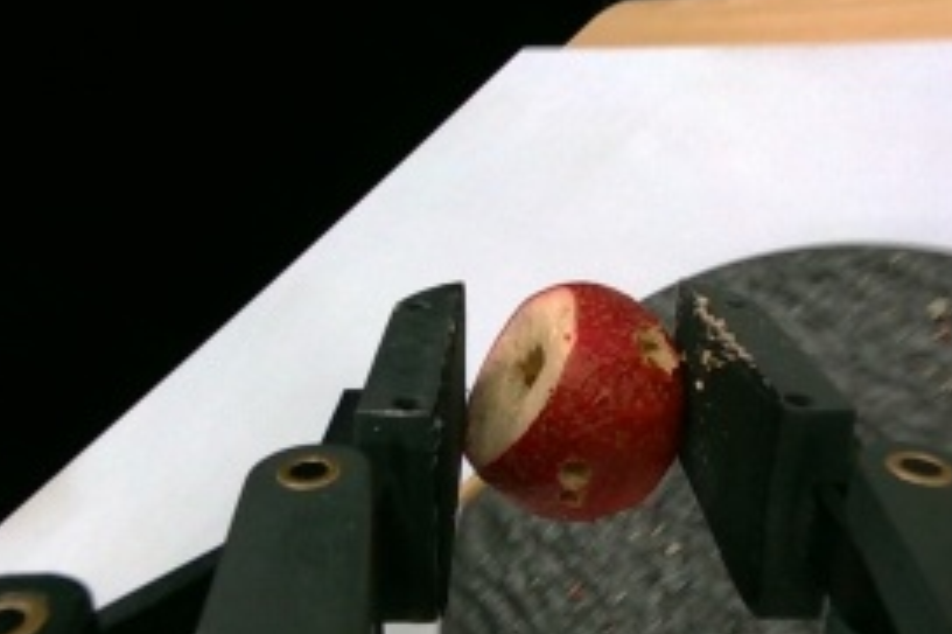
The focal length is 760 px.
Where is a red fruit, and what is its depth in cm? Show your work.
Position in the image: (575, 387)
Endpoints: (516, 502), (644, 310)
Size in pixels = √((644 − 516)² + (502 − 310)²) = 231 px
Physical size ≈ 2.9 cm
Depth = focal length × physical size / size in pixels = 760 × 2.9 / 231 = 9.5 cm
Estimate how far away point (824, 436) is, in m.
0.07
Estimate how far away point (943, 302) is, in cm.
23.0
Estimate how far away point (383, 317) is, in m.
0.42
